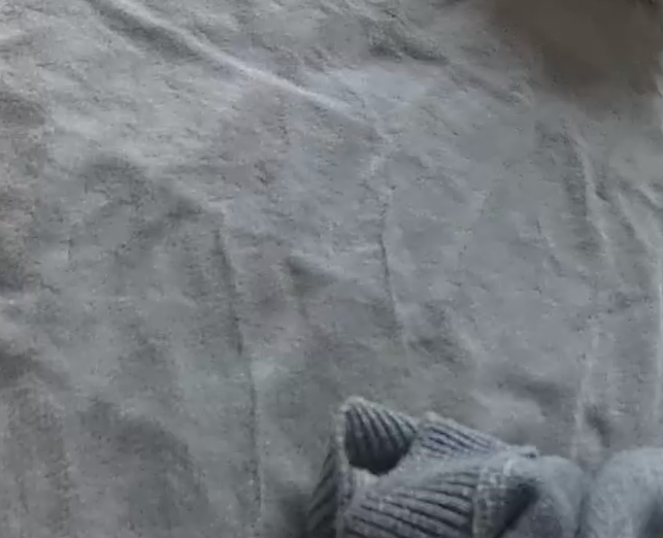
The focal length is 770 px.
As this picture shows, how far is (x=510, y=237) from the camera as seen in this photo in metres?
0.242

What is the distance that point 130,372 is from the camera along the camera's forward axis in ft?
0.558

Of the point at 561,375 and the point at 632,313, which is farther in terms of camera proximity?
the point at 632,313

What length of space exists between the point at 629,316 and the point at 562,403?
53 mm

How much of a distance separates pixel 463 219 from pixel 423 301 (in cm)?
3.8

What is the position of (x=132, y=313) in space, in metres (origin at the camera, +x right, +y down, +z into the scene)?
(-0.047, 0.009, 0.178)

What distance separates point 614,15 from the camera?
363 millimetres

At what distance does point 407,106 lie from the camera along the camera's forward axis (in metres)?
0.255

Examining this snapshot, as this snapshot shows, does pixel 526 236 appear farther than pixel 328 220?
Yes

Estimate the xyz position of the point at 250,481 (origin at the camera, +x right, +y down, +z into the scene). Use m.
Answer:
(-0.019, 0.046, 0.167)

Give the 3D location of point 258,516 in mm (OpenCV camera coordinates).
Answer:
(-17, 54, 163)

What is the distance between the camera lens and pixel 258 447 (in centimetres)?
17.2

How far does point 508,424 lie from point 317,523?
0.066 meters

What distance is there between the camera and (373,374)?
7.65 inches

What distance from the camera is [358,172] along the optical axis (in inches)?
9.05

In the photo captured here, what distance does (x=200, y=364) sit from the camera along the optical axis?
0.584 feet

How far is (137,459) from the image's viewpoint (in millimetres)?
160

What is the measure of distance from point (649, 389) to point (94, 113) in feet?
0.623

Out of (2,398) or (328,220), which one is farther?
(328,220)

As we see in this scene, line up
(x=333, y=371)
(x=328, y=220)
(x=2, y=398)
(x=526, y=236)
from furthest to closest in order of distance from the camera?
(x=526, y=236)
(x=328, y=220)
(x=333, y=371)
(x=2, y=398)

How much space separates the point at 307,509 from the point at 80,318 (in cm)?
6.8

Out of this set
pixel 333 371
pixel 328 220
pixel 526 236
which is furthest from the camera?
pixel 526 236

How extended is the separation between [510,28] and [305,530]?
22.9cm
